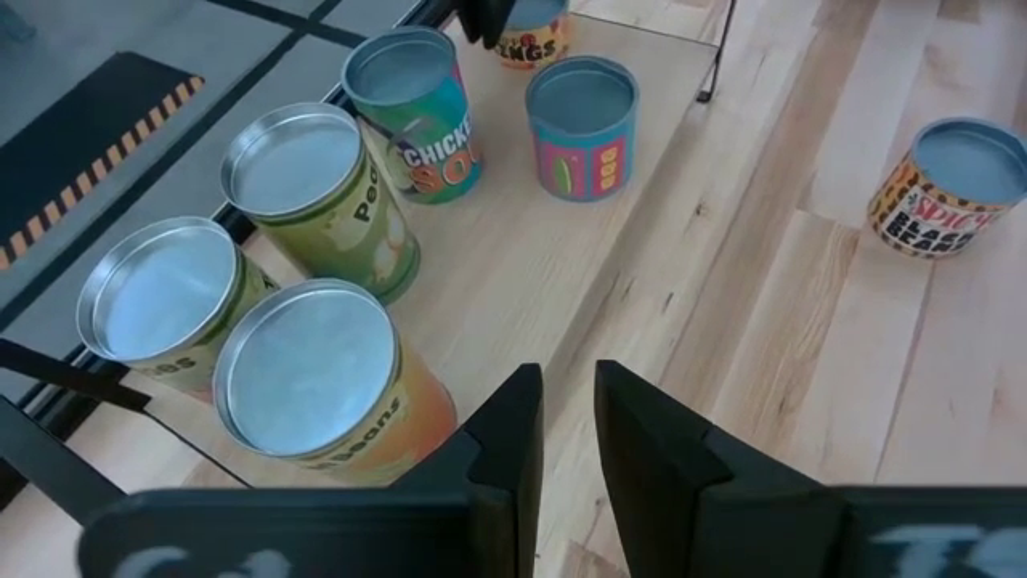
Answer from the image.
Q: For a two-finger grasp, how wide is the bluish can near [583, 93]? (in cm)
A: 5.6 centimetres
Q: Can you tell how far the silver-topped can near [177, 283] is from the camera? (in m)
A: It's roughly 0.218 metres from the lens.
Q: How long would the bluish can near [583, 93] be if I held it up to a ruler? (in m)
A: I make the bluish can near [583, 93] about 0.084 metres.
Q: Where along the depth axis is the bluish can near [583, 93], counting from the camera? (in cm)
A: 30.2 centimetres, roughly.
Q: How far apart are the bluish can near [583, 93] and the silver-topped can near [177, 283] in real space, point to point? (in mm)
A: Somewhere around 229 millimetres.
